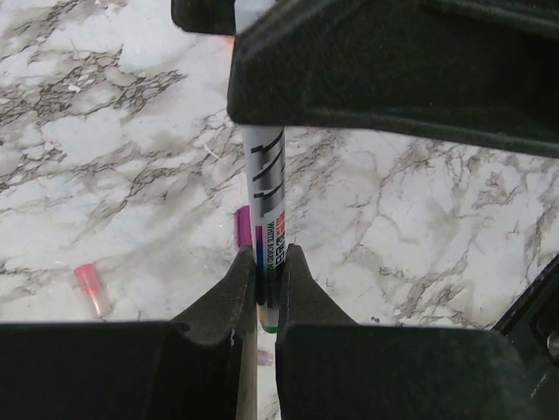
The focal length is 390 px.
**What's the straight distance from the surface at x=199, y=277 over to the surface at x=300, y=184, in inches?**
It comes to 5.0 inches.

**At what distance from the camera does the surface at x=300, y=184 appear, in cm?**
The surface at x=300, y=184 sits about 36.6 centimetres away.

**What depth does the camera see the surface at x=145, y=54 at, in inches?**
The depth is 13.4 inches.

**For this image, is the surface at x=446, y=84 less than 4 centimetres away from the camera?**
no

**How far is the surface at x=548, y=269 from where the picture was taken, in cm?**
Close to 45.9 centimetres.

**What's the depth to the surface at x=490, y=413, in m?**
0.029 metres or so.

